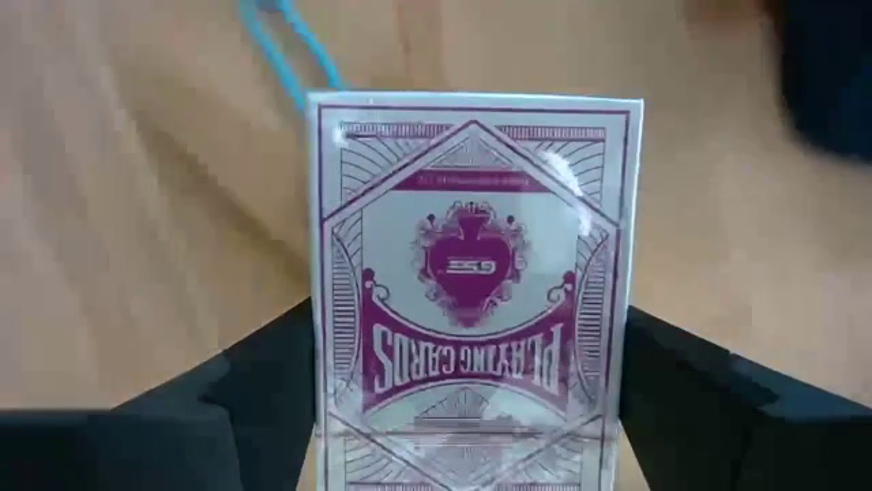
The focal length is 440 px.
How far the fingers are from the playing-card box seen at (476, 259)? 27 millimeters
